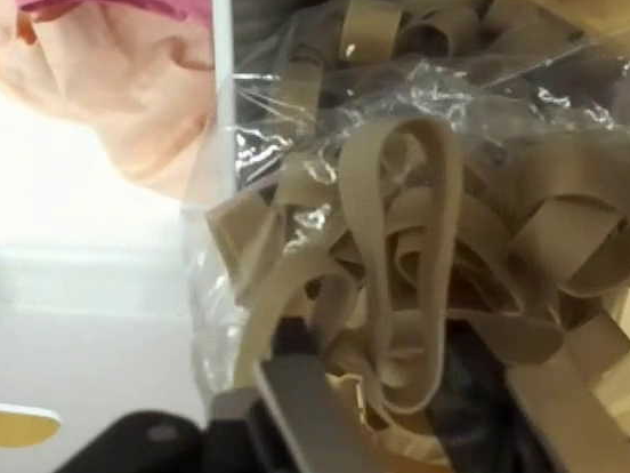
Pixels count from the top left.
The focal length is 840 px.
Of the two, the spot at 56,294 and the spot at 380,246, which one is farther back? The spot at 56,294.
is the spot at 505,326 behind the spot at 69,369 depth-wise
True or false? False.
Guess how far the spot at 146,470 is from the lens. Around 10.6 cm.
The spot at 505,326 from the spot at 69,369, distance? Around 27.5 cm.
